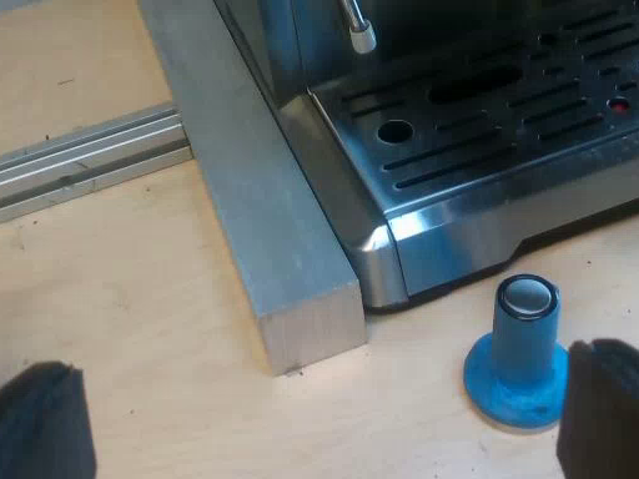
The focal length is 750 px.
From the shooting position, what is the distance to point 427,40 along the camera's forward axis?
447 millimetres

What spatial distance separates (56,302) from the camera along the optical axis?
17.01 inches

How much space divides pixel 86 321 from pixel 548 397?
0.246 m

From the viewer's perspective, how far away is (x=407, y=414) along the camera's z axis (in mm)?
356

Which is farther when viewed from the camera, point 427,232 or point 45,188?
point 45,188

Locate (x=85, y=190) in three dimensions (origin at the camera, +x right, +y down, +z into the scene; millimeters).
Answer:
(-152, -32, 489)

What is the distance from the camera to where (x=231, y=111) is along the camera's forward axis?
44.8cm

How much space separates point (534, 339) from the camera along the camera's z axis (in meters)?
0.310

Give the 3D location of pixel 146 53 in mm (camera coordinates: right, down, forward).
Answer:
(-134, -145, 586)

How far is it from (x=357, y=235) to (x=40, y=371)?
0.264m

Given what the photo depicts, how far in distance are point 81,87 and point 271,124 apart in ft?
0.667

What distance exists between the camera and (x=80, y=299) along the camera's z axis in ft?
1.412

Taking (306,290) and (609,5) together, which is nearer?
(306,290)

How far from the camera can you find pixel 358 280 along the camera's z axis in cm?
37.0

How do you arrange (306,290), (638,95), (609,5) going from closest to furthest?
(306,290), (638,95), (609,5)

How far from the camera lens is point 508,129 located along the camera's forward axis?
397 millimetres

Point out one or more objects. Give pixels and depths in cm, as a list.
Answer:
- espresso machine [392,232]: 36.3 cm
- metal rail [30,176]: 47.7 cm
- drip tray [517,107]: 40.8 cm
- wooden desk [142,332]: 40.9 cm
- grey metal bar [255,207]: 39.1 cm
- blue tamper [521,357]: 31.9 cm

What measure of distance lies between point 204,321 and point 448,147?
15.9 centimetres
